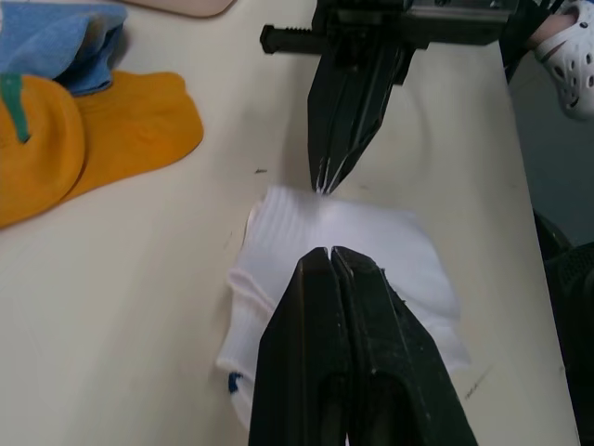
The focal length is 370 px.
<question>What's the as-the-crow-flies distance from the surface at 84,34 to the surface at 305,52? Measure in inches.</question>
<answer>approx. 5.4 in</answer>
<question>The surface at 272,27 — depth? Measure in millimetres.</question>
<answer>approx. 186 mm</answer>
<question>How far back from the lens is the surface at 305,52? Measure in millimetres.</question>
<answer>approx. 181 mm</answer>
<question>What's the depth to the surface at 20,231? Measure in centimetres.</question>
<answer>approx. 18.1 cm</answer>
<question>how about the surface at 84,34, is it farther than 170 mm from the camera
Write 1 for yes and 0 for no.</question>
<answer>1</answer>
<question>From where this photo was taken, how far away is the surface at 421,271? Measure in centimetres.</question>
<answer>approx. 15.7 cm</answer>
